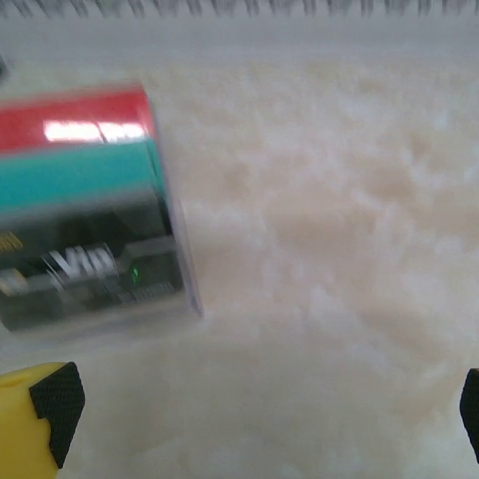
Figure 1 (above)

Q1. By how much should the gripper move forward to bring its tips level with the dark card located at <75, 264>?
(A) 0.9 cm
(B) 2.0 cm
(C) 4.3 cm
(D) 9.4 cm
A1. (D) 9.4 cm

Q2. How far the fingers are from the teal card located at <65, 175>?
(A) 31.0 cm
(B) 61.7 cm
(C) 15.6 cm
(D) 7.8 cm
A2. (C) 15.6 cm

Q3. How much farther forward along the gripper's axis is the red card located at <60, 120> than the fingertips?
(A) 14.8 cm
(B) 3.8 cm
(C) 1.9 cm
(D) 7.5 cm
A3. (A) 14.8 cm

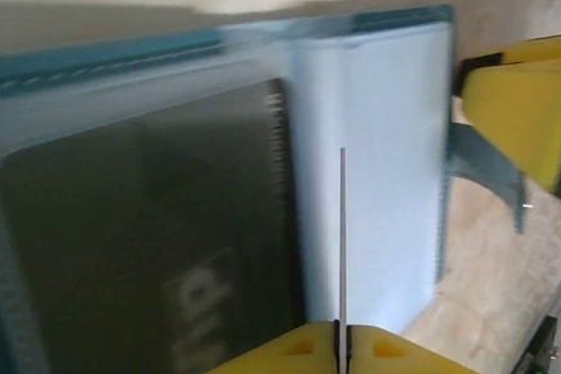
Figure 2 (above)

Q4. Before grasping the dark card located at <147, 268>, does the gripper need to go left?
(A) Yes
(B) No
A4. (A) Yes

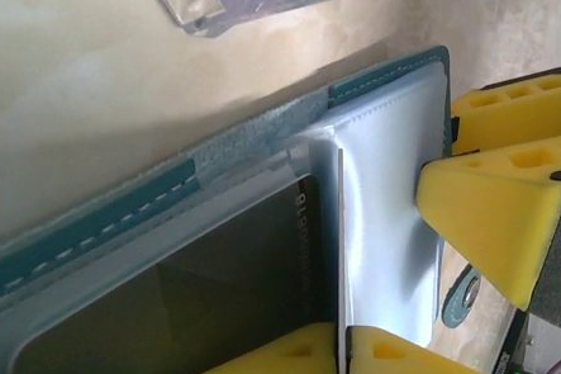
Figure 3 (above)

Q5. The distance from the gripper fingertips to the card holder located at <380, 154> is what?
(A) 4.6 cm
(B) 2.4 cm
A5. (A) 4.6 cm

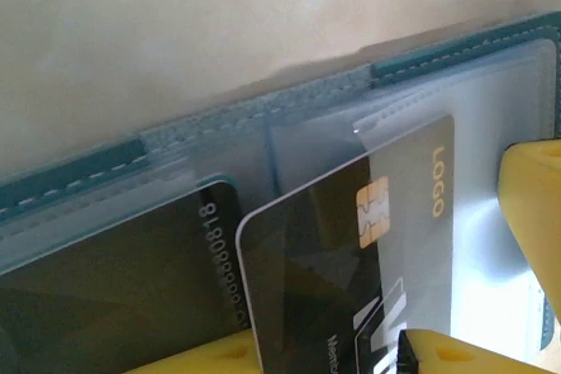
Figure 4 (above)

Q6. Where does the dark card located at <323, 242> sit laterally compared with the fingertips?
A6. 0.3 cm left

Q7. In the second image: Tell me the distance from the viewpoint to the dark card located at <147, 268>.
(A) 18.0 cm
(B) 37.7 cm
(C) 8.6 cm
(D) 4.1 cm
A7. (C) 8.6 cm

